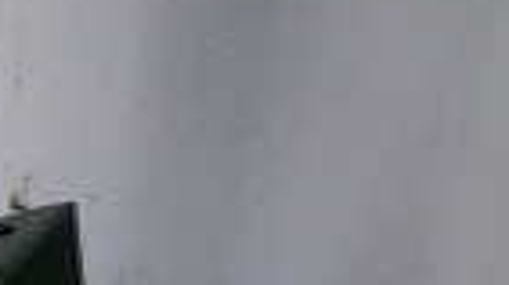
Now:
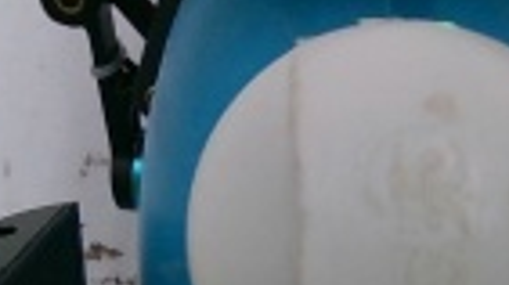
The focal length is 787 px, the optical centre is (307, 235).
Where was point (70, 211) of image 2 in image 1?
on the gripper
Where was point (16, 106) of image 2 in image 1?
out of view
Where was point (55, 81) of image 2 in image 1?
out of view
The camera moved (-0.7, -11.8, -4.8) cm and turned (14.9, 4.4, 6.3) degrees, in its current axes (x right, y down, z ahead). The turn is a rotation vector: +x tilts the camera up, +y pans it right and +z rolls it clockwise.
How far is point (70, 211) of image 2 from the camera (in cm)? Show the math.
Match in image 1: it moves with the camera, so can't triangulate
Depth ≈ 10.3 cm
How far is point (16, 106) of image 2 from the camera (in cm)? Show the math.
Match in image 1: out of view, so can't triangulate
Depth ≈ 29.5 cm
